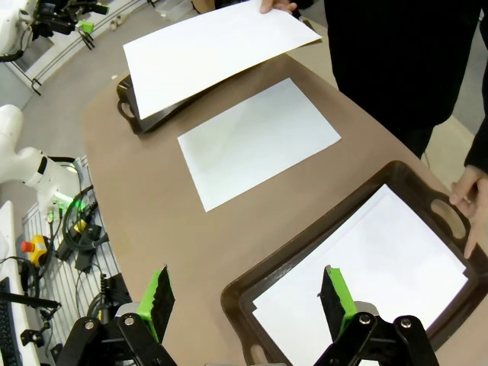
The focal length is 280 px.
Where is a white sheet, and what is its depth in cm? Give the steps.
Position in the image: (273, 130)
Endpoints: (191, 174), (315, 108)
Size in the image = √((315 − 191)² + (174 − 108)²) = 140 px
Physical size ≈ 29.2 cm
Depth = focal length × physical size ÷ size in the image = 280 × 29.2 ÷ 140 = 58.4 cm
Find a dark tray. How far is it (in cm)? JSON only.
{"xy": [239, 295], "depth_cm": 42.5}
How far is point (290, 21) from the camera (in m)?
0.437
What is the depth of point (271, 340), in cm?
38.5
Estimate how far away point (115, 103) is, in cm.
75.7
